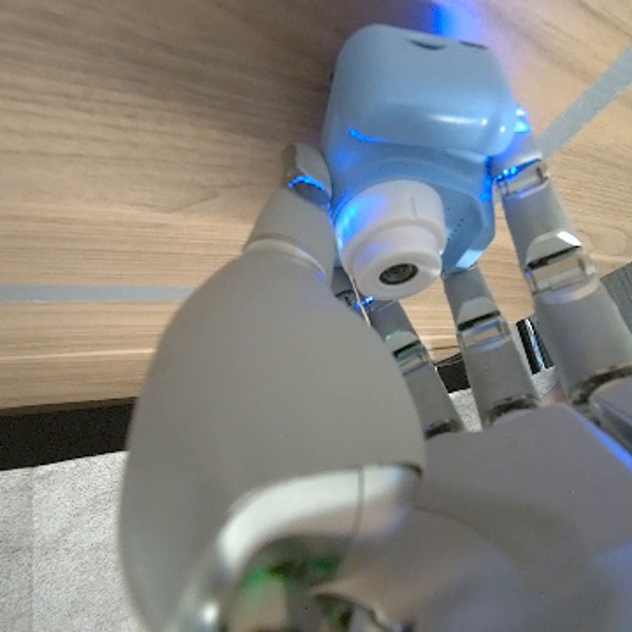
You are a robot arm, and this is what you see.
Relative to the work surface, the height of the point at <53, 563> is 5 inches.
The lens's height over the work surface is 5 inches.
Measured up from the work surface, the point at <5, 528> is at 4 inches.
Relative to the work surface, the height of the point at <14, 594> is 6 inches.
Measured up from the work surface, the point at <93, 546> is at 5 inches.
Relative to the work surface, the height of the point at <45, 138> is 0 inches.
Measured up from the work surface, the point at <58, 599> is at 6 inches.
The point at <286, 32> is 0 inches above the work surface.
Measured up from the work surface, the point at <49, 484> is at 3 inches.
